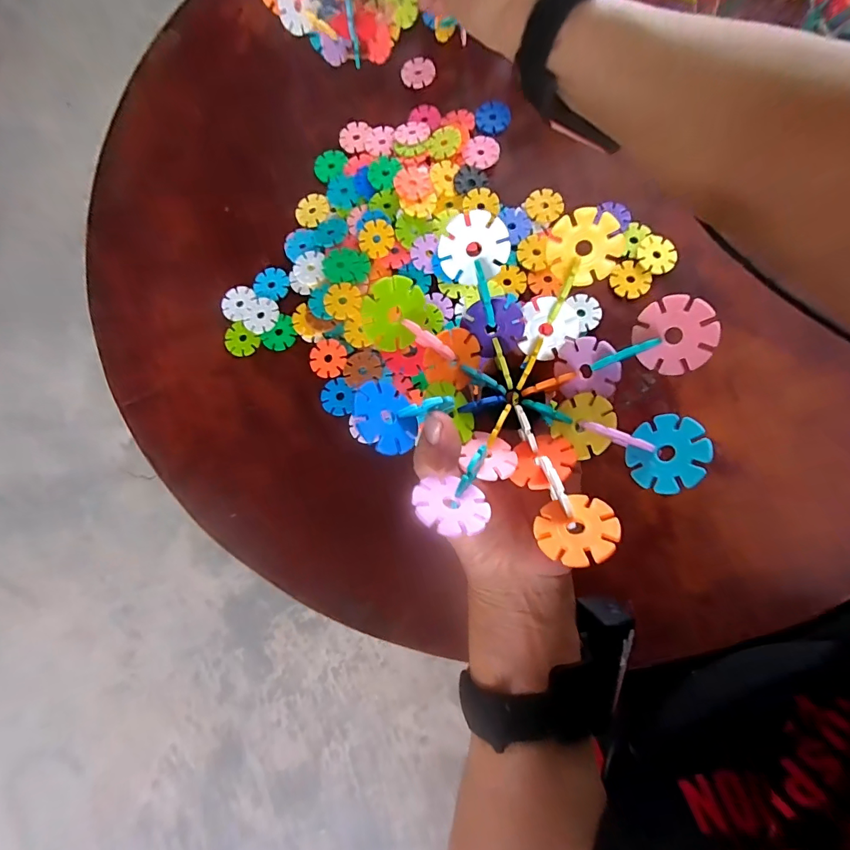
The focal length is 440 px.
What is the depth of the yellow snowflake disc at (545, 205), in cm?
37.9
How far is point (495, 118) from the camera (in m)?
0.403
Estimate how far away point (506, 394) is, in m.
0.177
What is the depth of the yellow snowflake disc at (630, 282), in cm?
36.1
